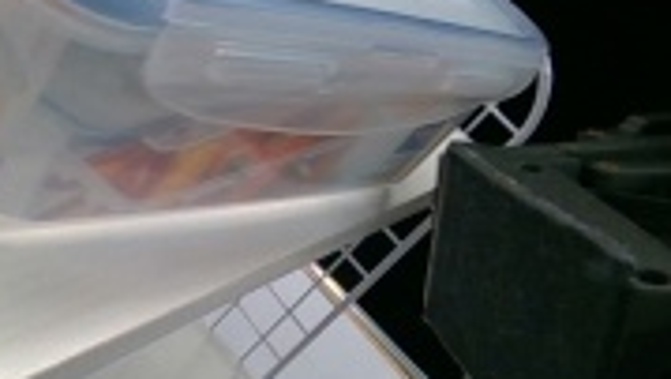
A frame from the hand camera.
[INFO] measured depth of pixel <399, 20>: 205 millimetres
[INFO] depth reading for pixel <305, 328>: 558 millimetres
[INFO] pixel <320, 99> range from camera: 204 millimetres
